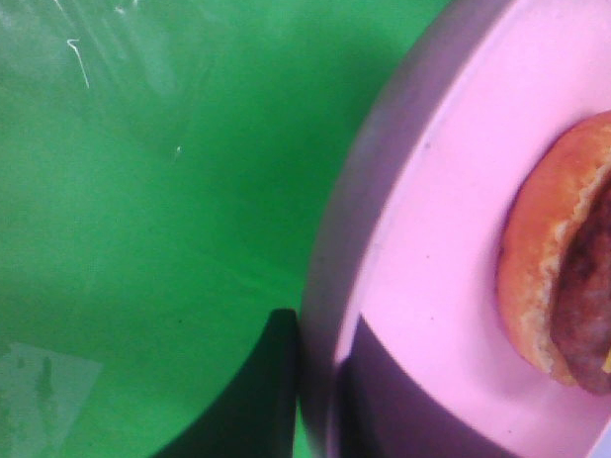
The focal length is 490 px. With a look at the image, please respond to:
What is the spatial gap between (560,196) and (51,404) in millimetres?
202

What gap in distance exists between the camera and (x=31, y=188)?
0.557 ft

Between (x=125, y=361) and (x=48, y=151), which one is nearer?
(x=48, y=151)

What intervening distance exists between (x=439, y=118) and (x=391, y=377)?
45 mm

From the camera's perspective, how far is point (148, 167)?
190 millimetres

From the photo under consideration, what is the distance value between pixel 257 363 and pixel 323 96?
0.535 feet

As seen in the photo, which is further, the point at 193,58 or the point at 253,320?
the point at 253,320

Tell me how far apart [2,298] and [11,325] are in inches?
0.47

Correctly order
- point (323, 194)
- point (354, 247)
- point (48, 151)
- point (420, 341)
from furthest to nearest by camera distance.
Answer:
point (323, 194) → point (48, 151) → point (420, 341) → point (354, 247)

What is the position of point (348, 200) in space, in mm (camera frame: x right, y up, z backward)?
(8, 5, -90)

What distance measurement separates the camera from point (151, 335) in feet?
0.712

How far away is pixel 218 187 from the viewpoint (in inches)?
8.33

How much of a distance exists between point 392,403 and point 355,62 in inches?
7.25

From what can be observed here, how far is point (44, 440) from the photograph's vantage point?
0.207 m

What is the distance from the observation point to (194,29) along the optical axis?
0.183 meters

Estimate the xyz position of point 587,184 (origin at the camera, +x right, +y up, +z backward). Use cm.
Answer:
(8.1, 1.3, -14.4)

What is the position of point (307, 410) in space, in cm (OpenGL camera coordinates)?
(0.0, -3.6, -9.9)

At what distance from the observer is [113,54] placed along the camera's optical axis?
17.0 cm

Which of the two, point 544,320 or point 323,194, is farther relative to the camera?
point 323,194

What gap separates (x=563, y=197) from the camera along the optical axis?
147 millimetres

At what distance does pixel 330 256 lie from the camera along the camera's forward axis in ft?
0.303

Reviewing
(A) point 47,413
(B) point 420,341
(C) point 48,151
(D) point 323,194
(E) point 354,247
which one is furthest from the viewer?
(D) point 323,194

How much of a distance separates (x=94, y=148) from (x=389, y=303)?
11.8cm
